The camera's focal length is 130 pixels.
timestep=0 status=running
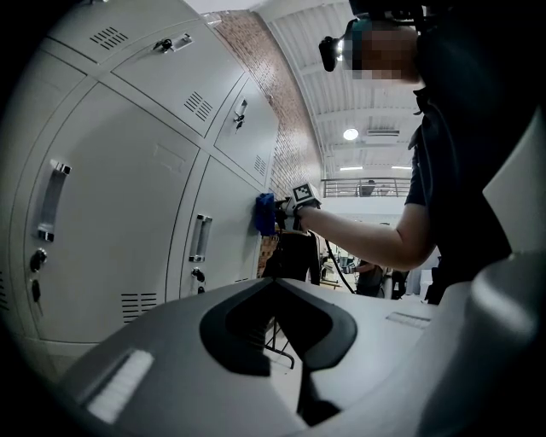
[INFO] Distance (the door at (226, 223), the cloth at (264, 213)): 16.2 cm
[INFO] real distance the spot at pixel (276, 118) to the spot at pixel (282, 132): 138.9 cm
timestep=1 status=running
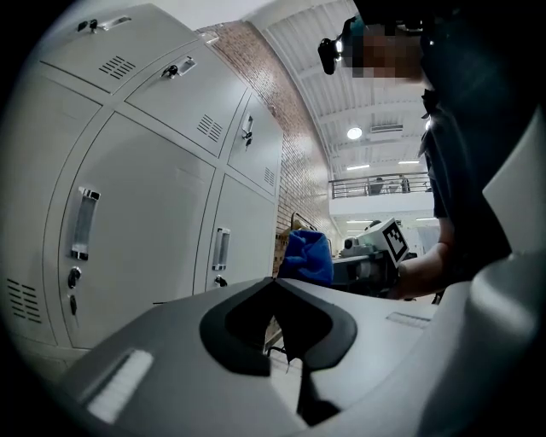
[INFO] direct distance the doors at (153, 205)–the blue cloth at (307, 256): 26.8 cm
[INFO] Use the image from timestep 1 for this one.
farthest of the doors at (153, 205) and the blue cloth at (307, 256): the doors
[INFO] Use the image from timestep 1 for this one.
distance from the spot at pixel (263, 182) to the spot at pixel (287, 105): 260.6 cm
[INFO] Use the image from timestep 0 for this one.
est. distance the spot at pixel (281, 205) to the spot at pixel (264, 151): 25.3 cm
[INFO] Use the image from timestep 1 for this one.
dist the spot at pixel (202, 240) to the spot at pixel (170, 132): 24.8 cm
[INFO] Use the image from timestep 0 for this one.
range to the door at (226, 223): 33.9 cm
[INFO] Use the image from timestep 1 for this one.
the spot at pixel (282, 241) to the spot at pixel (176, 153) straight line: 137.7 cm
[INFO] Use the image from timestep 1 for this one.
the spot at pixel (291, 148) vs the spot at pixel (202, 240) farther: the spot at pixel (291, 148)
